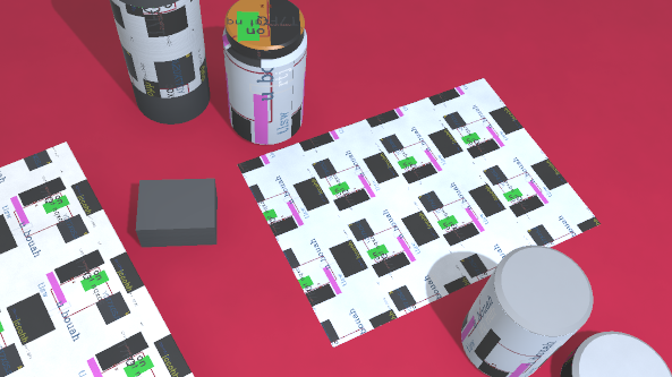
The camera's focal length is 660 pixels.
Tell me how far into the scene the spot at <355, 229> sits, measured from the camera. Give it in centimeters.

About 62.5 centimetres.

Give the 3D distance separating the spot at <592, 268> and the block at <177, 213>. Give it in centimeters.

About 38.7 centimetres.

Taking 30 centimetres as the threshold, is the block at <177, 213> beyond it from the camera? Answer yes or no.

Yes.

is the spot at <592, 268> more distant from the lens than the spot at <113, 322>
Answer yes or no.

Yes.

